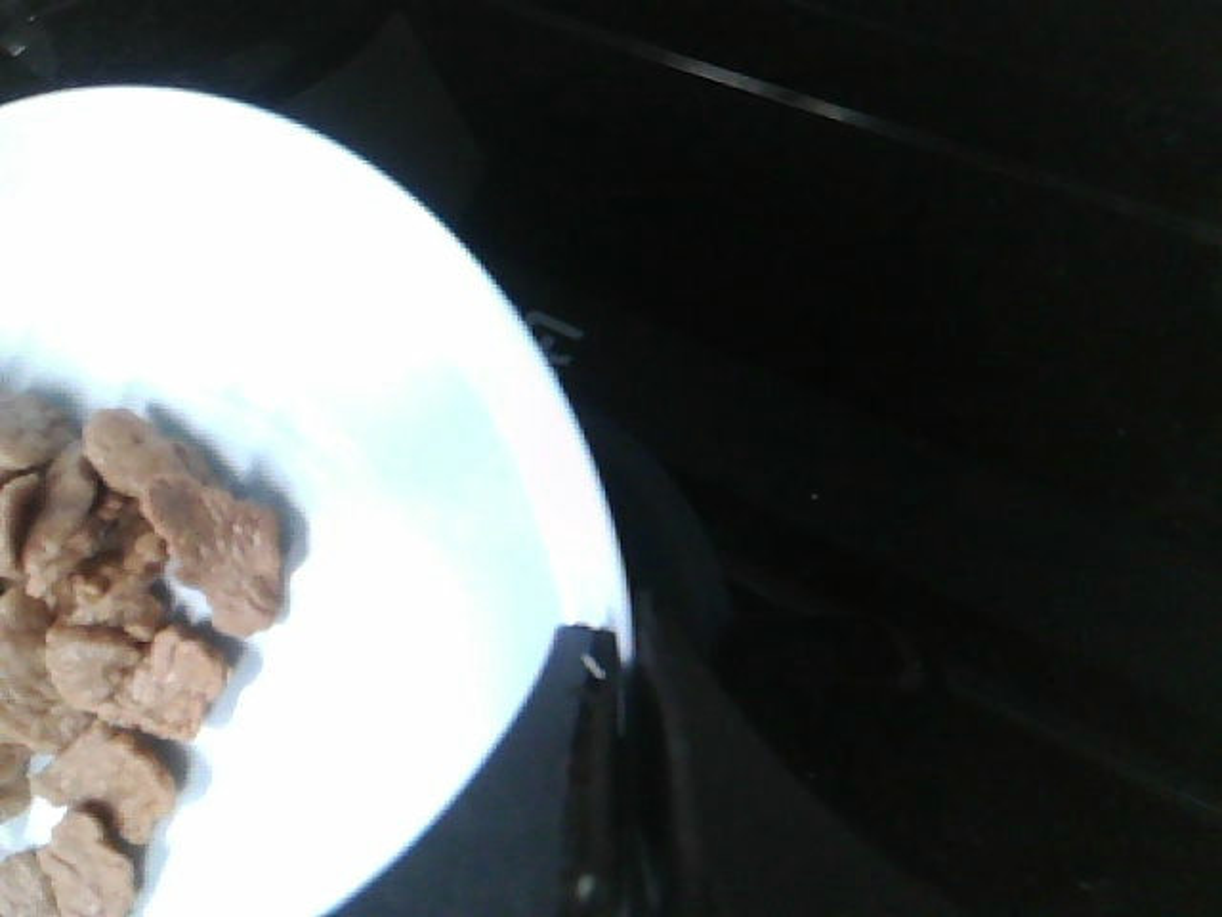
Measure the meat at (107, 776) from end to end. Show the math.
Physical span ≈ 1.9 cm
Endpoints: (62, 753), (171, 809)
Span in pixels = sqrt((171 - 62)^2 + (809 - 753)^2) = 123 px
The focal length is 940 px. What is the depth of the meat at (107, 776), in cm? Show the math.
Distance = focal length * physical span / span in pixels = 940 * 1.9 / 123 = 14.5 cm
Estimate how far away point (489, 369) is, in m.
0.125
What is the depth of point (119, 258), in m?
0.147
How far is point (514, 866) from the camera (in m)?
0.067
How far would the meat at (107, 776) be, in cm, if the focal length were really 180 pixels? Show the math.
Distance = focal length * physical span / span in pixels = 180 * 1.9 / 123 = 2.8 cm
